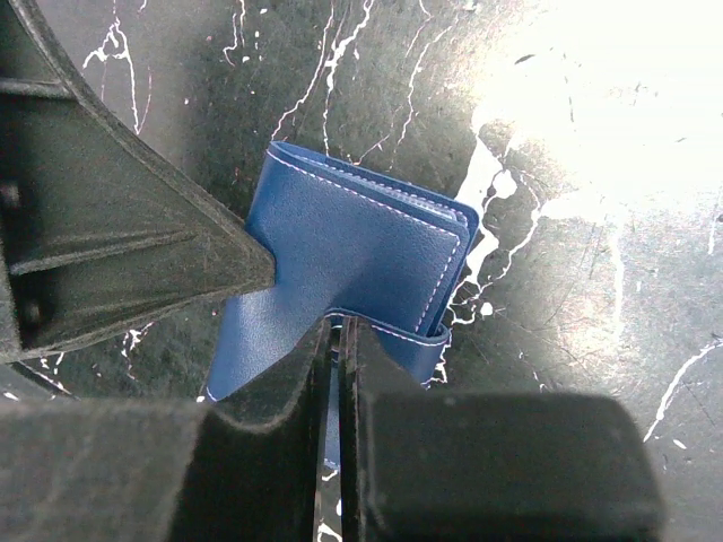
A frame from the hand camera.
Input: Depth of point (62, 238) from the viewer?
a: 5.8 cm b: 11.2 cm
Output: b
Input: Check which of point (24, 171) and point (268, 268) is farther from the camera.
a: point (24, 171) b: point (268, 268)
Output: b
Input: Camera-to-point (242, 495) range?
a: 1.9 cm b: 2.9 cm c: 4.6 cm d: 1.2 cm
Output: c
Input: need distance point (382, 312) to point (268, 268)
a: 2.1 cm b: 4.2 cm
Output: b
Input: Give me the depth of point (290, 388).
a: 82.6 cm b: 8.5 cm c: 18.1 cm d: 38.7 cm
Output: b
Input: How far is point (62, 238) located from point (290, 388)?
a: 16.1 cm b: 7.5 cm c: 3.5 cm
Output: b
